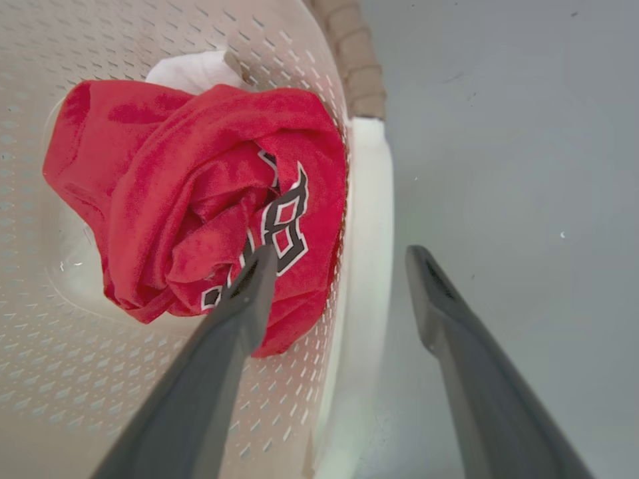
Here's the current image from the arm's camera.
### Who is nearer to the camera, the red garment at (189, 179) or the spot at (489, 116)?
red garment at (189, 179)

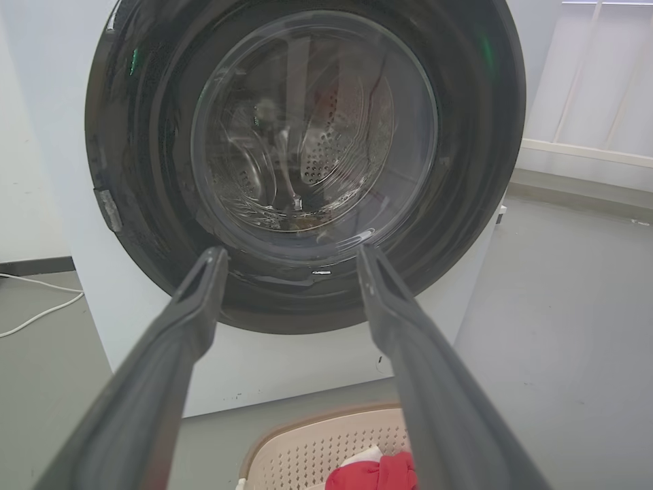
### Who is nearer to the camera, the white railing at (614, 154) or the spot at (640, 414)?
spot at (640, 414)

